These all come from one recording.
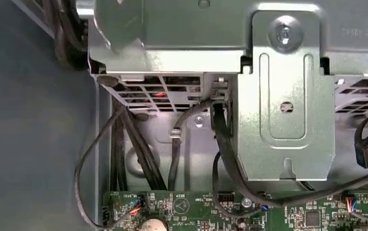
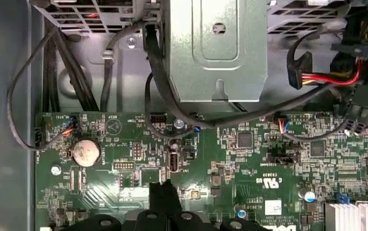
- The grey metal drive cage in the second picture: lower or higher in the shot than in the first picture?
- Higher
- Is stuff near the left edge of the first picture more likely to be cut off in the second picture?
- Yes
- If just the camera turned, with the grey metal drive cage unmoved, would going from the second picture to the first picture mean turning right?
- No
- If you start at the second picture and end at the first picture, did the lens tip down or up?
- Up
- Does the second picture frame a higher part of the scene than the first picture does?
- No
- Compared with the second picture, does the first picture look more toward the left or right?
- Left
